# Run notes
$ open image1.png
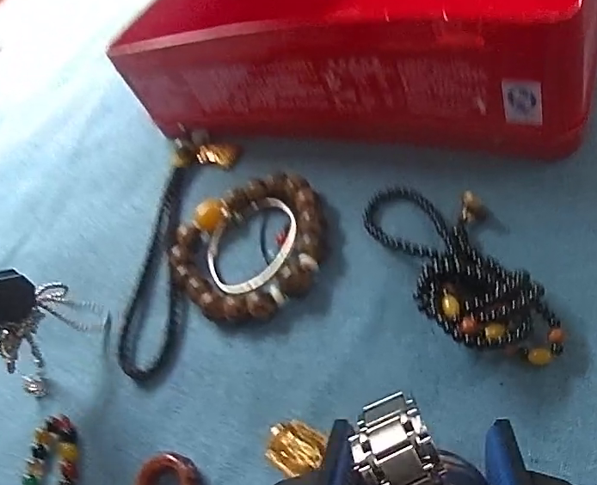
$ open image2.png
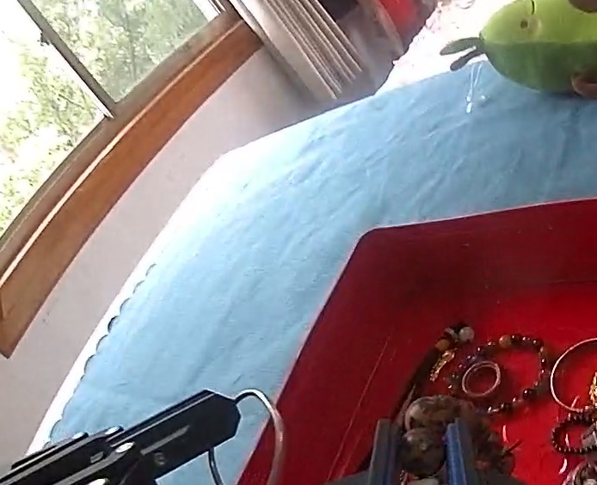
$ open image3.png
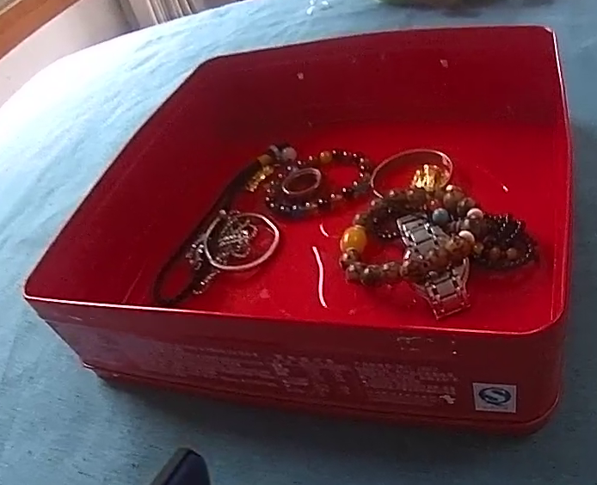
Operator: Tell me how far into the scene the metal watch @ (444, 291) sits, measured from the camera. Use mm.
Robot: 231 millimeters
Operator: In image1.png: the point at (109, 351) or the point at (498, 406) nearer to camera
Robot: the point at (498, 406)
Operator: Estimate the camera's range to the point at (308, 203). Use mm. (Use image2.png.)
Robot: 631 millimeters
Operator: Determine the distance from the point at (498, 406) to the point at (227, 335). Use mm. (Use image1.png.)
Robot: 111 millimeters
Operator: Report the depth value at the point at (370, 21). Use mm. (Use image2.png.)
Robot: 2329 millimeters
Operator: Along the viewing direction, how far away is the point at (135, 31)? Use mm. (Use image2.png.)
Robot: 1807 millimeters
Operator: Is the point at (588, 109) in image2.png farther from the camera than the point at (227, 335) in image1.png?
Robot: yes
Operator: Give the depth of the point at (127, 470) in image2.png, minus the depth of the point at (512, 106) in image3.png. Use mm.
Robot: -166 millimeters
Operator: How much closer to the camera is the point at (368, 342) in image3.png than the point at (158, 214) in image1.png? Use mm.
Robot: 105 millimeters
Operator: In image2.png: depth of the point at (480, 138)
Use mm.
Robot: 493 millimeters
